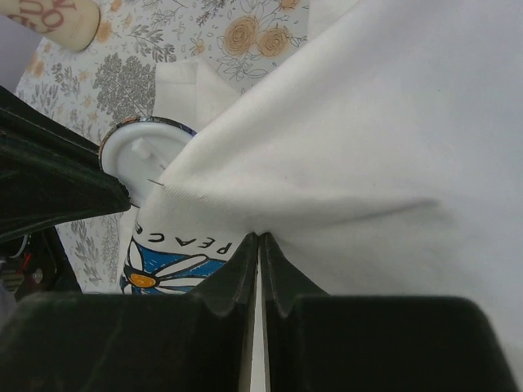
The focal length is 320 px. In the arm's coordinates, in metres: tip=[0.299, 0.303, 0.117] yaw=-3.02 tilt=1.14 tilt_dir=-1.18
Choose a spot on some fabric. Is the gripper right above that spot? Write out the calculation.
Fabric: pixel (373, 153)
Where the gripper would land: (327, 249)
Error right in the image ≈ 0.039 m
Error up in the image ≈ 0.058 m
Image right, in the arm's axes = (cos(yaw), sin(yaw)) = (cos(-3.02), sin(-3.02)) = (-0.993, -0.121)
Image up, in the arm's axes = (-sin(yaw), cos(yaw)) = (0.121, -0.993)
Move = error right * image right + error up * image up = 0.039 * (-0.993, -0.121) + 0.058 * (0.121, -0.993) = (-0.032, -0.062) m
Target = tip + move = (0.299, 0.303) + (-0.032, -0.062) = (0.267, 0.241) m
Length of the move = sqrt((-0.032)^2 + (-0.062)^2) = 0.070 m
Lined up (within 0.02 m)? 0.070 >= 0.02, so no
